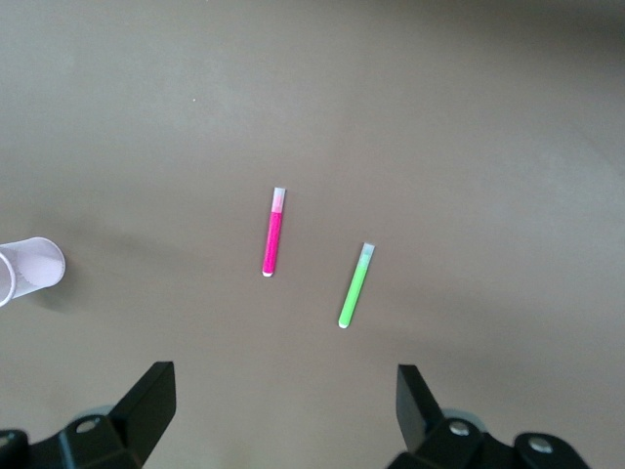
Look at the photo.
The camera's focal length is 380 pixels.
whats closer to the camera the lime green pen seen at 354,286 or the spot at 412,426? the spot at 412,426
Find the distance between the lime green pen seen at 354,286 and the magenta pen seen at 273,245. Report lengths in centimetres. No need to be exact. 13cm
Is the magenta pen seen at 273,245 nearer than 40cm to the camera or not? no
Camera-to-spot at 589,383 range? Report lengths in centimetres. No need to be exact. 55cm
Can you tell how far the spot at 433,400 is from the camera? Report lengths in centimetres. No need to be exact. 12cm
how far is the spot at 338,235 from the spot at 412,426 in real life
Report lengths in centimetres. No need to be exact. 43cm
